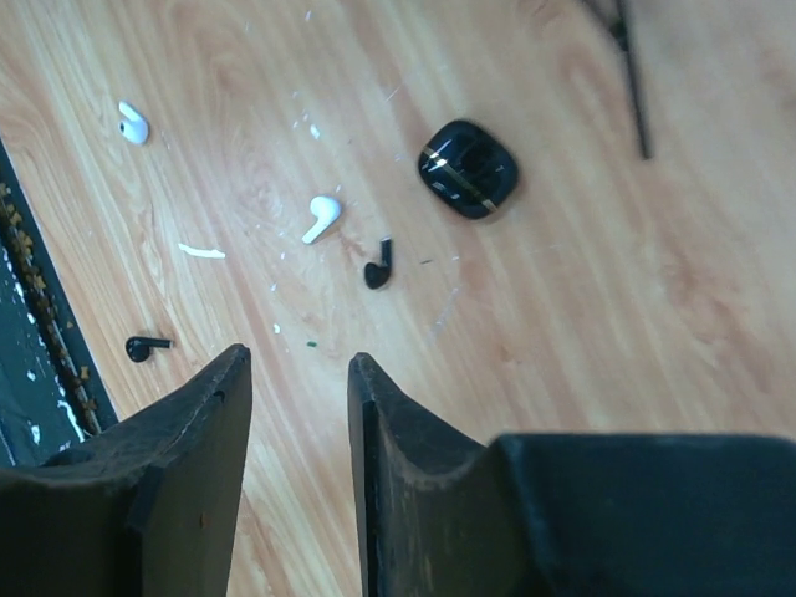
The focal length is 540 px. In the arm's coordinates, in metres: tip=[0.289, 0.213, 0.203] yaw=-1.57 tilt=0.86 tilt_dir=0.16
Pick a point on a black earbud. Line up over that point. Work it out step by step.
Black earbud: pixel (377, 270)
Spot straight below the gripper: (370, 313)
Gap right in the image ~ 0.006 m
Gap up in the image ~ 0.026 m
Image right, in the arm's axes = (cos(yaw), sin(yaw)) = (cos(-1.57), sin(-1.57)) = (0.001, -1.000)
Image up, in the arm's axes = (-sin(yaw), cos(yaw)) = (1.000, 0.001)
Move = gap right * image right + gap up * image up = 0.006 * (0.001, -1.000) + 0.026 * (1.000, 0.001) = (0.026, -0.006) m
Goal = tip + move = (0.289, 0.213) + (0.026, -0.006) = (0.315, 0.207) m
Distance to move = sqrt(0.026**2 + (-0.006)**2) = 0.027 m
Lined up to begin with (within 0.02 m)? 0.027 >= 0.02, so no
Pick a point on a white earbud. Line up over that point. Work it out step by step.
White earbud: pixel (326, 208)
Spot straight below the gripper: (370, 313)
Gap right in the image ~ -0.025 m
Gap up in the image ~ 0.064 m
Image right, in the arm's axes = (cos(yaw), sin(yaw)) = (cos(-1.57), sin(-1.57)) = (0.001, -1.000)
Image up, in the arm's axes = (-sin(yaw), cos(yaw)) = (1.000, 0.001)
Move = gap right * image right + gap up * image up = -0.025 * (0.001, -1.000) + 0.064 * (1.000, 0.001) = (0.064, 0.025) m
Goal = tip + move = (0.289, 0.213) + (0.064, 0.025) = (0.353, 0.238) m
Distance to move = sqrt(0.064**2 + 0.025**2) = 0.069 m
Lined up to begin with (within 0.02 m)? 0.069 >= 0.02, so no
